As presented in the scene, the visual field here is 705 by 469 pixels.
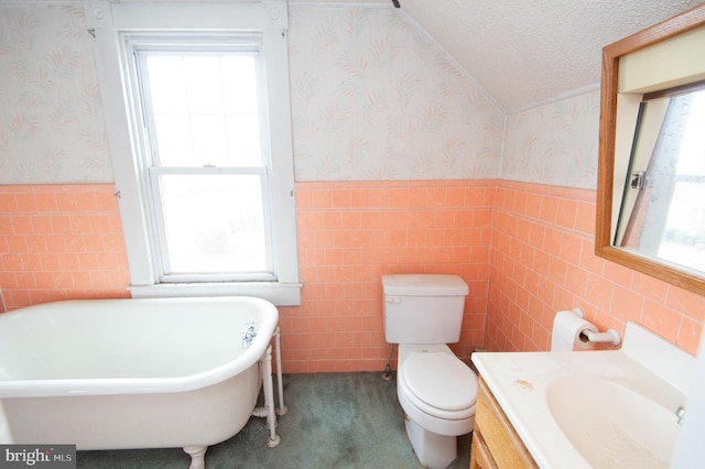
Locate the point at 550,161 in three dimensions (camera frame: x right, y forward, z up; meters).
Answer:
(0.91, 1.45, 0.34)

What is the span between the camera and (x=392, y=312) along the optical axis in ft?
5.89

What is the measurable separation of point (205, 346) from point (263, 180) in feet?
3.50

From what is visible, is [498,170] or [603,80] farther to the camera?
[498,170]

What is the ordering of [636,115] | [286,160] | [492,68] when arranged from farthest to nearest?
[286,160], [492,68], [636,115]

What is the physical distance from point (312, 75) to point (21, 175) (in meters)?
1.75

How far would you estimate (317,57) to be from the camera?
171cm

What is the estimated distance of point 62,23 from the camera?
163 centimetres

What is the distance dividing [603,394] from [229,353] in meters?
1.76

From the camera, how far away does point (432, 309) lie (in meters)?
1.78

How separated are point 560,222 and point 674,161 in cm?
59

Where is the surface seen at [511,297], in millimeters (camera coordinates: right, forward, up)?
(894, 1763, -356)

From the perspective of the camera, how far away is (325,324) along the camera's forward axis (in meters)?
2.05

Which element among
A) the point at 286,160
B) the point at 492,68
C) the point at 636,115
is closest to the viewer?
the point at 636,115

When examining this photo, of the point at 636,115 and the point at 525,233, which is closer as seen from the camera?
the point at 636,115

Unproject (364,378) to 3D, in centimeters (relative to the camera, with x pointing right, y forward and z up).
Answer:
(8, 209, -96)

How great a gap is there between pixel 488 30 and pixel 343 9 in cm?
79

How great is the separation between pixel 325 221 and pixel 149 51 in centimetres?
138

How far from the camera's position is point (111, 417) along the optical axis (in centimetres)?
133

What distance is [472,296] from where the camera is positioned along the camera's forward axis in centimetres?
204

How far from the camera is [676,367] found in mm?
880

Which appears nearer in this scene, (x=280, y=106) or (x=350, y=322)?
(x=280, y=106)

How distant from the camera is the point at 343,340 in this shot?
209 cm
